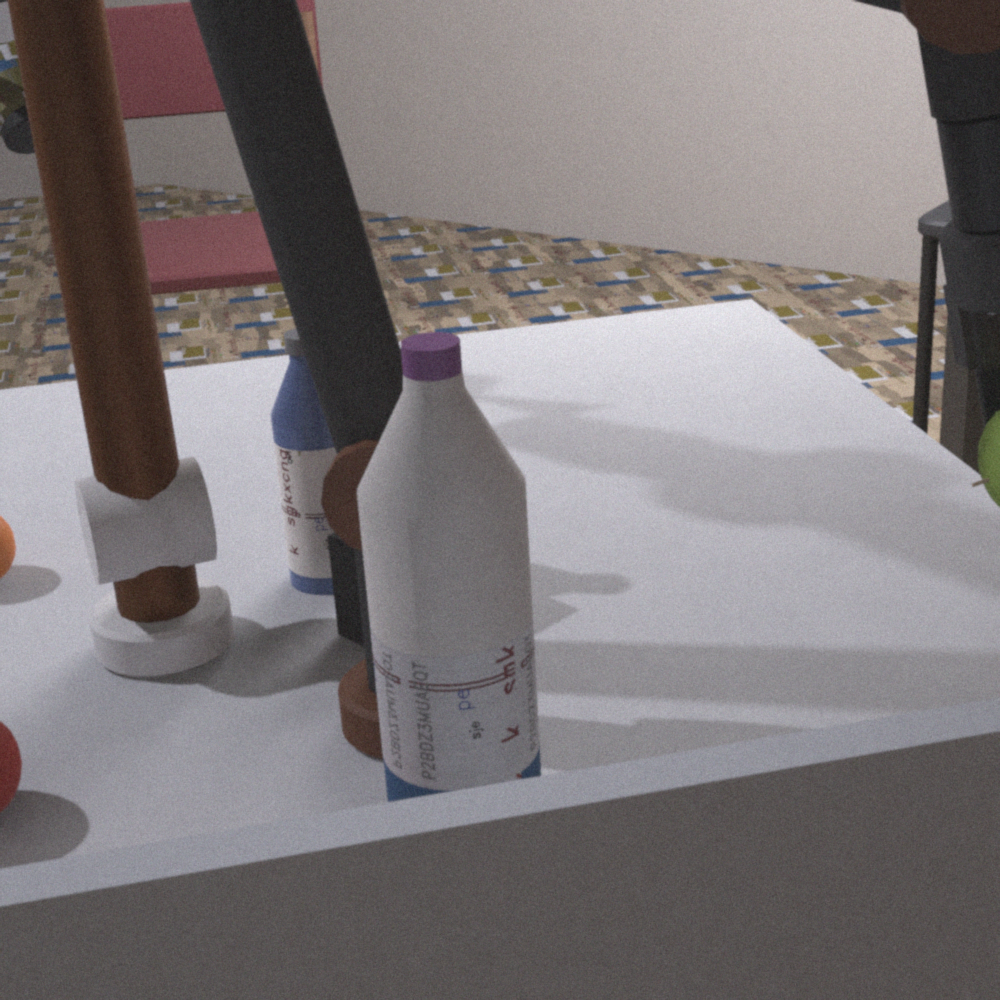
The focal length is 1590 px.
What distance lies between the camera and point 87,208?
103.0 centimetres

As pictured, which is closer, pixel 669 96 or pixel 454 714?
pixel 454 714

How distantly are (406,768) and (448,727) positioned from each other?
0.041 metres

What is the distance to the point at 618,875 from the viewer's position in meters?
0.540

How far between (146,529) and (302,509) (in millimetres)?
145

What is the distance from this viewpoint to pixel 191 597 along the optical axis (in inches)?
45.02

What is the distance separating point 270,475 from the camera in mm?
1459

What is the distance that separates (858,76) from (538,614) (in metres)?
2.994

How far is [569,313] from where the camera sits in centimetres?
386.5

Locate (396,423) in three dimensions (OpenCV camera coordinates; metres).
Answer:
(-0.052, -0.039, 0.803)

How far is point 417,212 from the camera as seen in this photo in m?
4.824

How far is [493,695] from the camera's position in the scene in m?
0.836

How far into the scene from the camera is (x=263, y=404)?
5.356 feet

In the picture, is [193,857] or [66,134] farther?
[66,134]

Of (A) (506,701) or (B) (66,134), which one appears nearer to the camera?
(A) (506,701)

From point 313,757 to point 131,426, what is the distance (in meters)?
0.258

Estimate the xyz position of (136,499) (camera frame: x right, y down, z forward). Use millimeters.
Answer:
(-250, 0, 1095)
